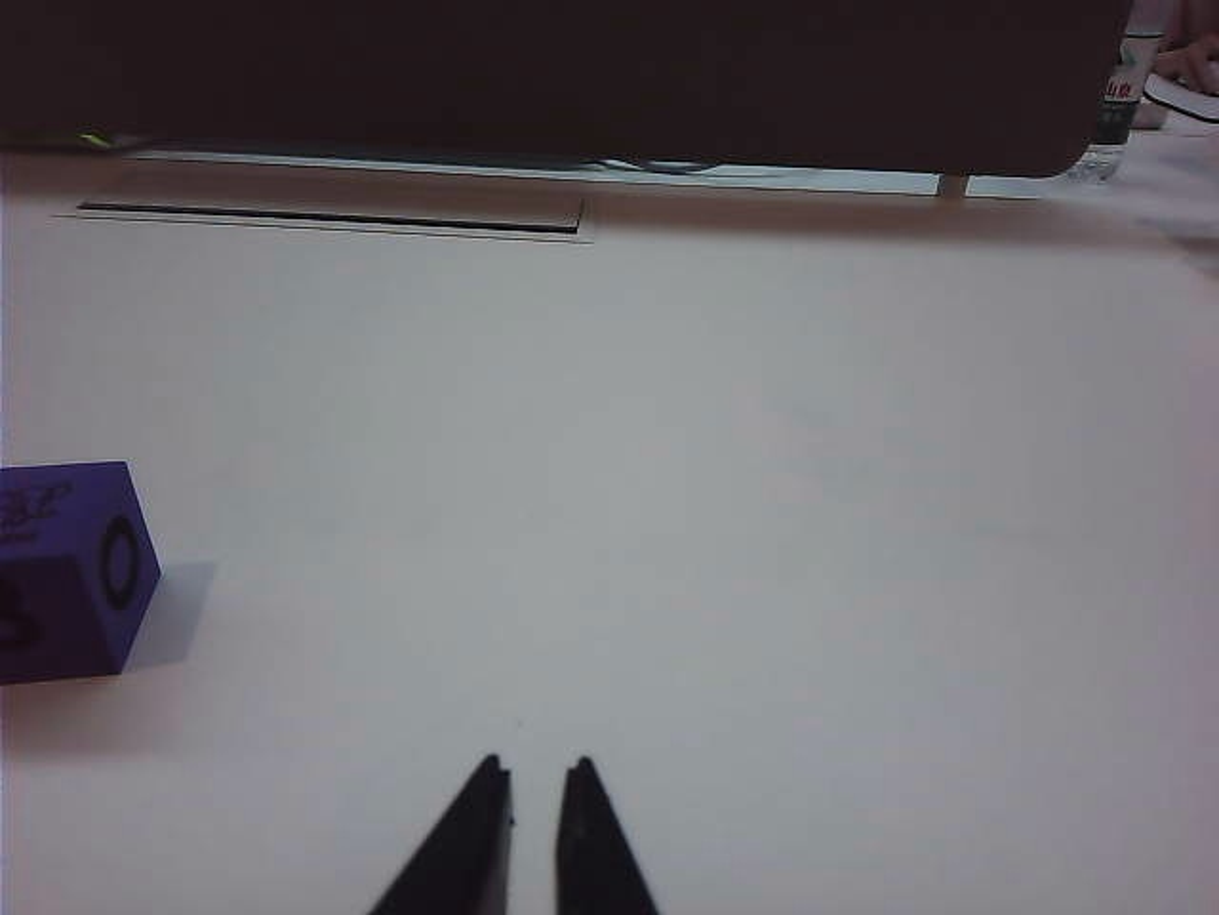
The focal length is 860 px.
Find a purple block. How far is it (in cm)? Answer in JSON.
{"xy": [67, 569], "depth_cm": 25.3}
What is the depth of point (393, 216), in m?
0.64
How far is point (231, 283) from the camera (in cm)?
52.8
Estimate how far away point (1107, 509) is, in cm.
36.9
